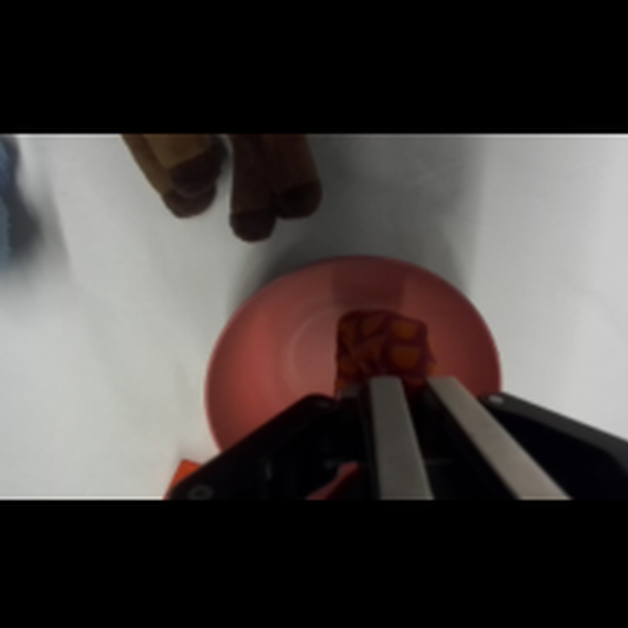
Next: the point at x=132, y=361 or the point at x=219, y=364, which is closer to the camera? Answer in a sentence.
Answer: Of the two, the point at x=132, y=361 and the point at x=219, y=364, the one nearest the camera is the point at x=219, y=364.
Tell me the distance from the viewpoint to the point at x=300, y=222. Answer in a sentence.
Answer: Looking through the camera, the point at x=300, y=222 is about 23.6 centimetres away.
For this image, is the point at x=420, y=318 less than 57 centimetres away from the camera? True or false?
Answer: true
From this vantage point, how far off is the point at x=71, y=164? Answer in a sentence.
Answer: The distance between the camera and the point at x=71, y=164 comes out to 22.2 centimetres.
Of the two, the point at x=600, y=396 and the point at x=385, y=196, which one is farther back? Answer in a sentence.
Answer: Between the point at x=600, y=396 and the point at x=385, y=196, the greater distance from the camera belongs to the point at x=600, y=396.
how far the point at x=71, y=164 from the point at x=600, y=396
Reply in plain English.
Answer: Straight-line distance, the point at x=71, y=164 to the point at x=600, y=396: 41.9 centimetres.
